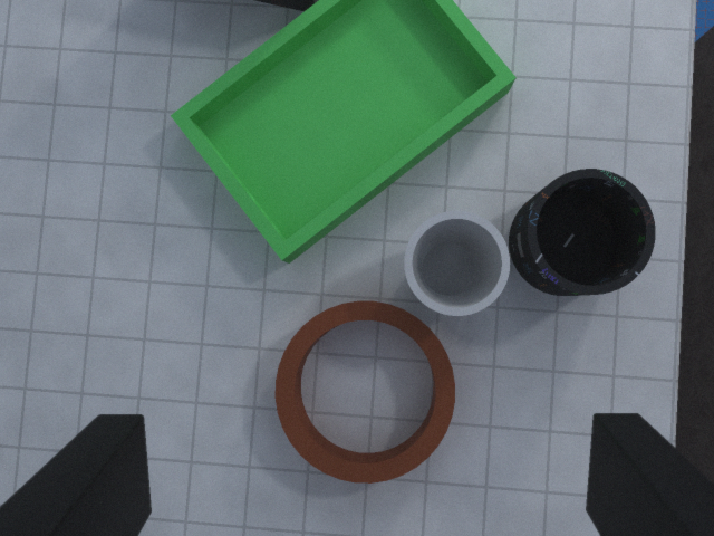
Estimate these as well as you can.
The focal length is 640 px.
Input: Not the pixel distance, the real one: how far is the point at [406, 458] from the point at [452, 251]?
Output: 0.116 m
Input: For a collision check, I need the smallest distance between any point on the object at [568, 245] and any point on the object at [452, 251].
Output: 0.011 m
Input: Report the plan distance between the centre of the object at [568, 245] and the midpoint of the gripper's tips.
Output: 0.122 m
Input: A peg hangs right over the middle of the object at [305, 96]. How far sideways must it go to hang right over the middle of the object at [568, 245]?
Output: 0.147 m
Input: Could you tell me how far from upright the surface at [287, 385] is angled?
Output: 90 degrees
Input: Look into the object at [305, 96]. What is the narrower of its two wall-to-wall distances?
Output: 0.087 m
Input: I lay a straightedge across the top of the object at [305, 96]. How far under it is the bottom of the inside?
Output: 0.018 m
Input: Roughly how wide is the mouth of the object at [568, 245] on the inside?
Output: 0.053 m
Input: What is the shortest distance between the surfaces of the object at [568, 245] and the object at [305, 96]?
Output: 0.056 m
